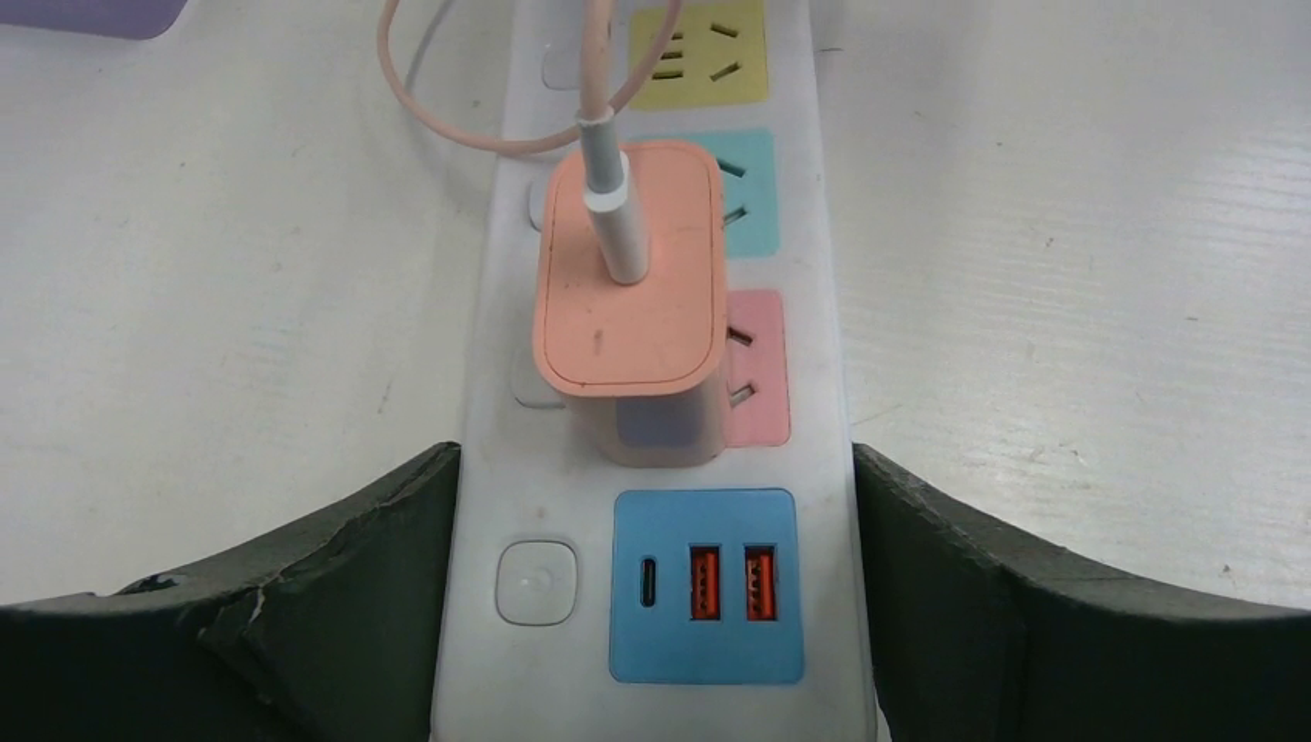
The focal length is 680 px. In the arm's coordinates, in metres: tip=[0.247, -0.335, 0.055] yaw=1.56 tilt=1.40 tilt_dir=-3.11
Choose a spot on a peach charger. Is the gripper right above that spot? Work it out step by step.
Peach charger: pixel (631, 279)
Going straight down, the gripper lands at: (637, 460)
Error right in the picture ≈ 0.010 m
Error up in the picture ≈ 0.007 m
Picture right, in the arm's axes = (cos(yaw), sin(yaw)) = (cos(1.56), sin(1.56)) = (0.011, 1.000)
Picture up, in the arm's axes = (-sin(yaw), cos(yaw)) = (-1.000, 0.011)
Move = error right · picture right + error up · picture up = 0.010 · (0.011, 1.000) + 0.007 · (-1.000, 0.011) = (-0.007, 0.010) m
Target = tip + move = (0.247, -0.335) + (-0.007, 0.010) = (0.240, -0.325) m
Distance to move = √((-0.007)² + 0.010²) = 0.012 m
Lined up (within 0.02 m)? 0.012 < 0.02, so yes
